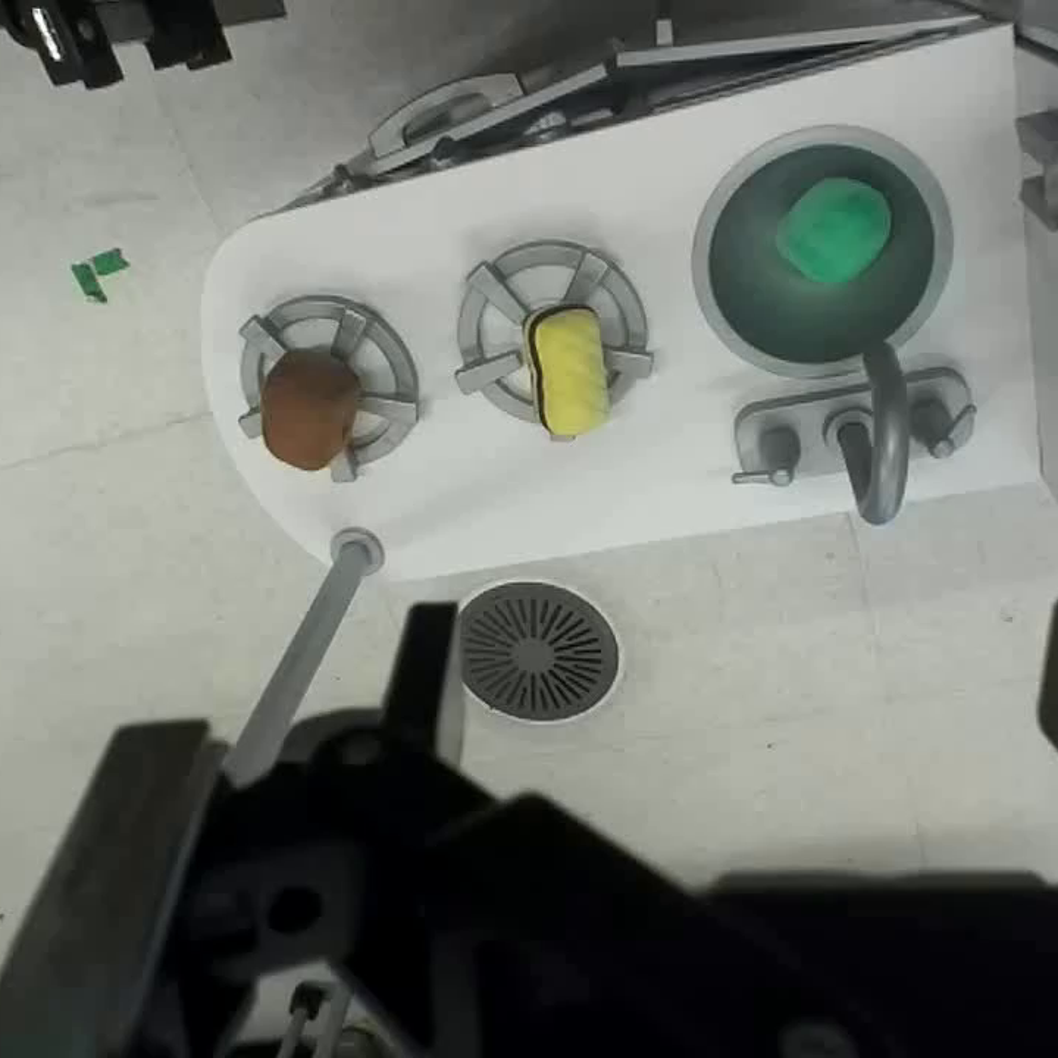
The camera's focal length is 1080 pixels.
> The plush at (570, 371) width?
Roughly 4.8 cm
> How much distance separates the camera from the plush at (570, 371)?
Roughly 67.9 cm
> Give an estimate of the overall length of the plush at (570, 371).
Roughly 8.2 cm
